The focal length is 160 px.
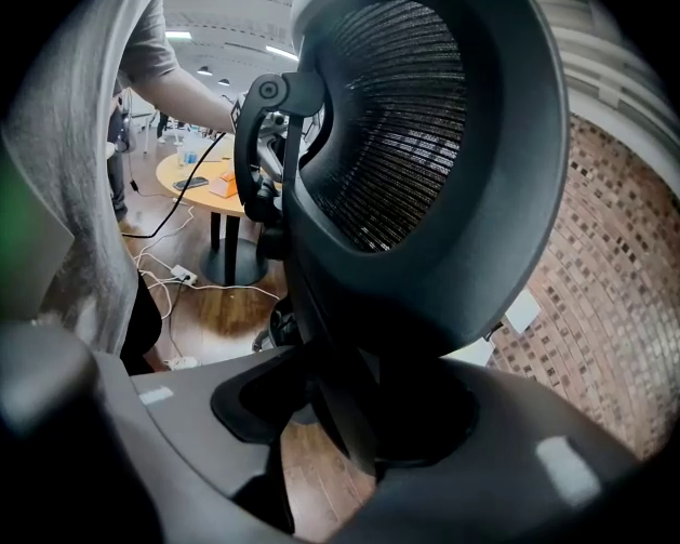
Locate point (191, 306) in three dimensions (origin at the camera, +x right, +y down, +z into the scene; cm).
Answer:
(-95.5, 22.9, 83.6)

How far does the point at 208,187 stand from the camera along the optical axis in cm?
54.7

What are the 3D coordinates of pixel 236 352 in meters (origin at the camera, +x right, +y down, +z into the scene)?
(-0.615, 0.478, 0.826)

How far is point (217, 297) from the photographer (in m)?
0.969

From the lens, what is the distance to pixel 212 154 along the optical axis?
735 mm

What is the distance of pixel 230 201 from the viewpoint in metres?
0.554

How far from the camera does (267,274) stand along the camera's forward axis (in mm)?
1311

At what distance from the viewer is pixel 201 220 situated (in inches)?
51.06

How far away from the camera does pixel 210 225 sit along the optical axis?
131.0cm

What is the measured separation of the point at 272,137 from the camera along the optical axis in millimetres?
240

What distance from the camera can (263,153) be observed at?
240 mm

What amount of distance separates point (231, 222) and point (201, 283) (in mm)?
568

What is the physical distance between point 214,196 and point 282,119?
1.678ft

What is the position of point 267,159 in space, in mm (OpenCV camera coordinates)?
(-132, -203, 247)

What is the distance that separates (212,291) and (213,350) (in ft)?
1.371
